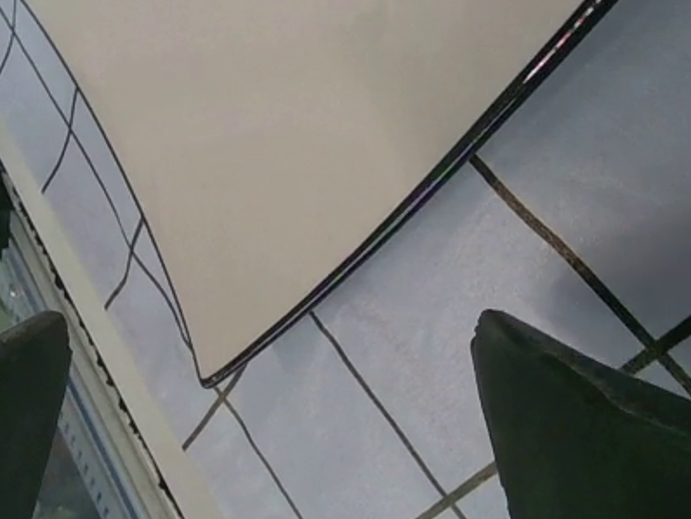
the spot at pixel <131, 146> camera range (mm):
288
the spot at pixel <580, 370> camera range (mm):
110
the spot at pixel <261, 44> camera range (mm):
205
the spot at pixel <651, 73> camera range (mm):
128
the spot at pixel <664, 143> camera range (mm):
130
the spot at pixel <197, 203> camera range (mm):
254
